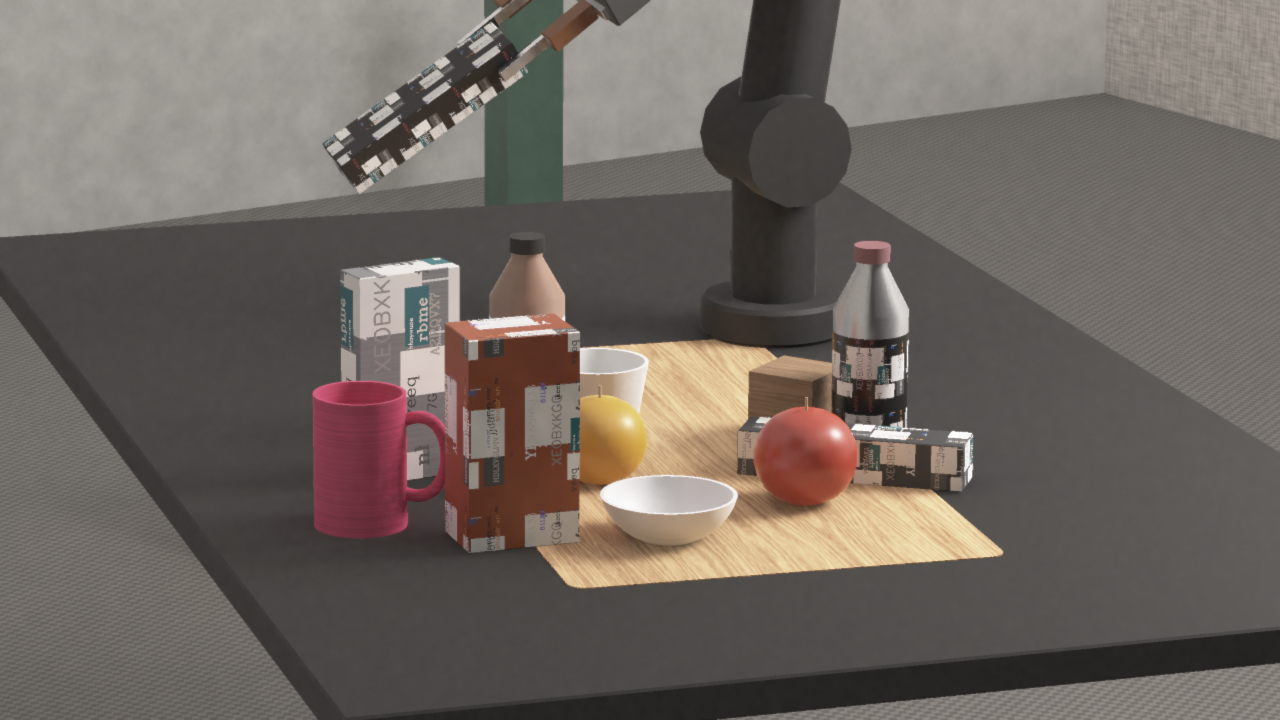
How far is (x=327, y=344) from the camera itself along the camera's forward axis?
4.18 m

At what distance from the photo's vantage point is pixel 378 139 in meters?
4.02

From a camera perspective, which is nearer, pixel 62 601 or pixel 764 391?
pixel 764 391

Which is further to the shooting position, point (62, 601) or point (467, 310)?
point (62, 601)

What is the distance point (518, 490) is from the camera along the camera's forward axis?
3.57m

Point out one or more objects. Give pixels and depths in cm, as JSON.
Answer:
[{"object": "bowl", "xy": [668, 507], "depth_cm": 364.7}, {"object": "bottle", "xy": [870, 343], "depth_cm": 378.6}]

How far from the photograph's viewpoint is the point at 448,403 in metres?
3.58

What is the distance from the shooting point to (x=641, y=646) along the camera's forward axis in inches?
131.95

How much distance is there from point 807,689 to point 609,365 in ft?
2.10

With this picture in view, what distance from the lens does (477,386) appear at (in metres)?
3.53

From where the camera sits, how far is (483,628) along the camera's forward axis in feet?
11.12

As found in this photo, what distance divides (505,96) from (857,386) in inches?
132.92

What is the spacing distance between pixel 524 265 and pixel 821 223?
86.2cm

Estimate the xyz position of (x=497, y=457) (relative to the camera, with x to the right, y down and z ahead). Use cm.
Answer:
(-11.1, 7.6, 355.3)

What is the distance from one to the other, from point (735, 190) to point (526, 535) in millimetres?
700

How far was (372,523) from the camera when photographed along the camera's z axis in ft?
11.82

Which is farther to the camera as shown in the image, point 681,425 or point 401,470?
point 681,425

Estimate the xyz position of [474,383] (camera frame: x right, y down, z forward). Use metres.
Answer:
(-0.128, 0.018, 3.531)
